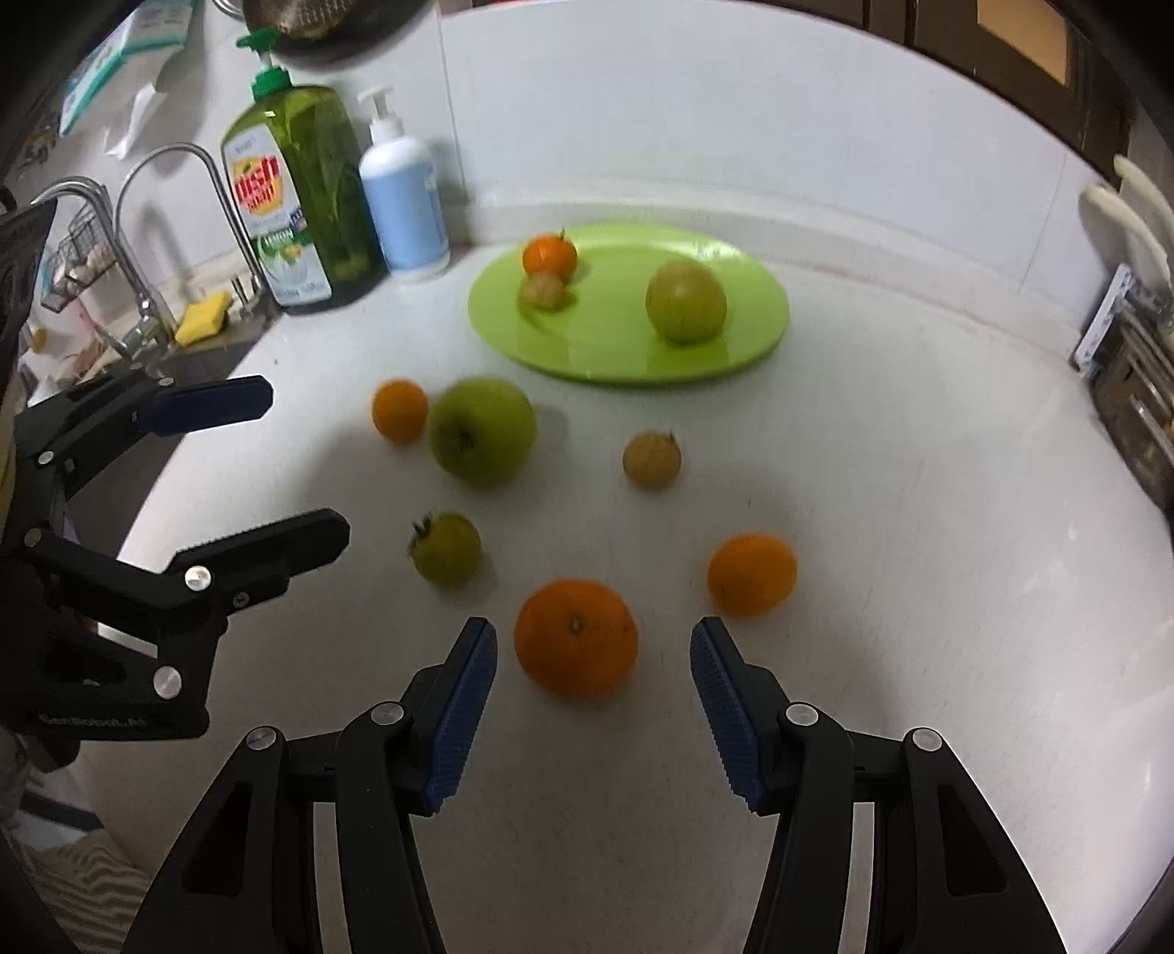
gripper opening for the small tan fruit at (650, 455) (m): 0.026
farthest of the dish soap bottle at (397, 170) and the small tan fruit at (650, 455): dish soap bottle
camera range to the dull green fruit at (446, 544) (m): 0.169
